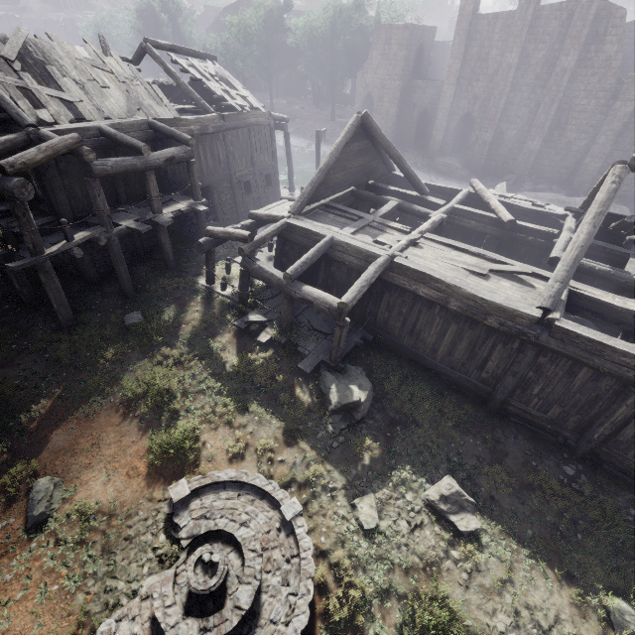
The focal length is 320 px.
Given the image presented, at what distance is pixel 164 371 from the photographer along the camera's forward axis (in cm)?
1055

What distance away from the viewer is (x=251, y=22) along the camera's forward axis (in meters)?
40.0

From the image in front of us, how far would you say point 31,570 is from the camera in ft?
21.7

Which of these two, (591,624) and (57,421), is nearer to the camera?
(591,624)

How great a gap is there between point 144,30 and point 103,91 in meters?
54.0

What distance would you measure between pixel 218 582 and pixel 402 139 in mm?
43300

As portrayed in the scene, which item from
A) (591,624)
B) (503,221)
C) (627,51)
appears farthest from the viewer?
(627,51)

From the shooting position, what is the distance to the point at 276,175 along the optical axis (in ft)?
77.3

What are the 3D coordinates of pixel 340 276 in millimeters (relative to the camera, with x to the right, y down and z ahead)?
(871, -1538, 11859)

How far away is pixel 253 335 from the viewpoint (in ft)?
39.5

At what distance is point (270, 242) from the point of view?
53.4 feet

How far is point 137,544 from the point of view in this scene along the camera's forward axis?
7.07 m

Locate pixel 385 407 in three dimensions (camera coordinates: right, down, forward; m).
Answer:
(2.16, 2.86, 10.11)

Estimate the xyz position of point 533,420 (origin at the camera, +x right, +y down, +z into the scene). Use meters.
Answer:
(6.61, 3.14, 9.72)

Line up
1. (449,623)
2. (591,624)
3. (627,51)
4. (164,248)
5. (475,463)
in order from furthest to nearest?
(627,51) → (164,248) → (475,463) → (591,624) → (449,623)

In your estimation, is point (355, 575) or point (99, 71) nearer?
point (355, 575)

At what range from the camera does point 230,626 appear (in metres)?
5.65

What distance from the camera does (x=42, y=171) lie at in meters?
11.5

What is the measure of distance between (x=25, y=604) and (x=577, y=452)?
13.7 metres

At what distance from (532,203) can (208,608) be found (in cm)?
1805

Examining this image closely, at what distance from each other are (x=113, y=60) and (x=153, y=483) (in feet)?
63.0

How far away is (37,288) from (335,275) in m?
12.8
